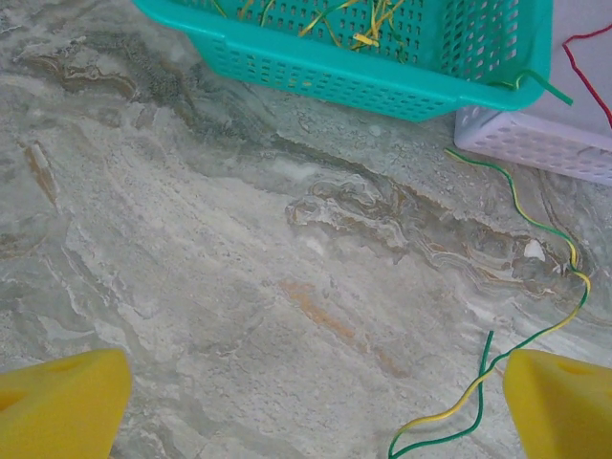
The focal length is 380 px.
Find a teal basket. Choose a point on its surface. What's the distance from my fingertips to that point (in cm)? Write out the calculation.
Where the fingertips would meet: pixel (315, 371), depth ≈ 9.3 cm
Teal basket: pixel (449, 38), depth ≈ 32.6 cm
Forward = object depth - fingertip depth = 32.6 - 9.3 = 23.3 cm
Right of the fingertips ≈ 12.1 cm
Down from the fingertips ≈ -20.3 cm
Straight-line distance = √(forward² + right² + down²) = √(23.3² + 12.1² + (-20.3)²) = 33.2 cm
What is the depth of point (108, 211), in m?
0.275
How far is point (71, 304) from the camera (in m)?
0.260
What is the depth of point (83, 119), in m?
0.283
